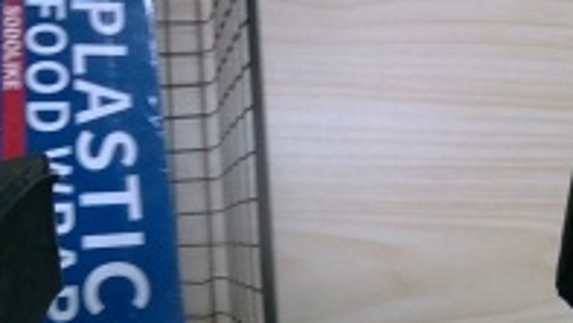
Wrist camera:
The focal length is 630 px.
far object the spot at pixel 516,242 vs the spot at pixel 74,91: the spot at pixel 516,242
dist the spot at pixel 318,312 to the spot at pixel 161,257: 125mm
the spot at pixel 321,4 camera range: 276mm
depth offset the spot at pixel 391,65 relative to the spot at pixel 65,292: 142mm
